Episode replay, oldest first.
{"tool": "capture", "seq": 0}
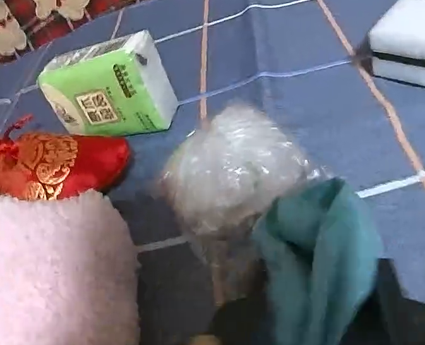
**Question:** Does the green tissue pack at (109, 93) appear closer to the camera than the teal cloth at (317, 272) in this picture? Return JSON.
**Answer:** {"answer": false}

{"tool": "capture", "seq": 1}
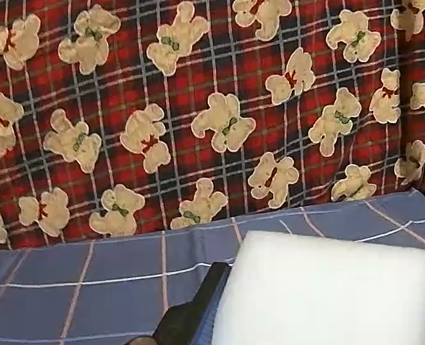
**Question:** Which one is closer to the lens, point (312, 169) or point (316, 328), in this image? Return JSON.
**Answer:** {"answer": "point (316, 328)"}

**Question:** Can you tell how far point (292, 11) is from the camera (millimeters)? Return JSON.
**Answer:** {"answer_mm": 426}

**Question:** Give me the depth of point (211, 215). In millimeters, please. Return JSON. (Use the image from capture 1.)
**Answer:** {"answer_mm": 495}

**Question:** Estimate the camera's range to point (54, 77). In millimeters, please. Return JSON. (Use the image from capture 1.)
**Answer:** {"answer_mm": 416}

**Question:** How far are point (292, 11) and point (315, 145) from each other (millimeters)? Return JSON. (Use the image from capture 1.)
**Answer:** {"answer_mm": 174}

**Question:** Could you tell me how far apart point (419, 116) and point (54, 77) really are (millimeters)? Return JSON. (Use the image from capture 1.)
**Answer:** {"answer_mm": 470}

